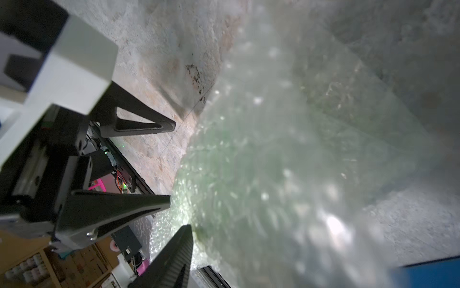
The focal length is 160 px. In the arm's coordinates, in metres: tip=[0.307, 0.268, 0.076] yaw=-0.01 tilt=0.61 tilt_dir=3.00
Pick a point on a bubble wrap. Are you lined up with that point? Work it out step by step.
Bubble wrap: at (283, 232)
Spot straight below the gripper: (279, 175)
Gap right in the picture ≈ 0.021 m
Gap up in the picture ≈ -0.007 m
Picture right, in the arm's axes = (cos(yaw), sin(yaw)) = (cos(-0.01), sin(-0.01)) = (1.000, -0.010)
Picture up, in the arm's axes = (-sin(yaw), cos(yaw)) = (0.010, 1.000)
Move = gap right * picture right + gap up * picture up = 0.021 * (1.000, -0.010) + (-0.007) * (0.010, 1.000) = (0.021, -0.007) m
Target = tip + move = (0.307, 0.268) + (0.021, -0.007) = (0.328, 0.261) m
Length of the move = sqrt(0.021^2 + (-0.007)^2) = 0.022 m
Lined up (within 0.02 m)? 0.022 >= 0.02, so no
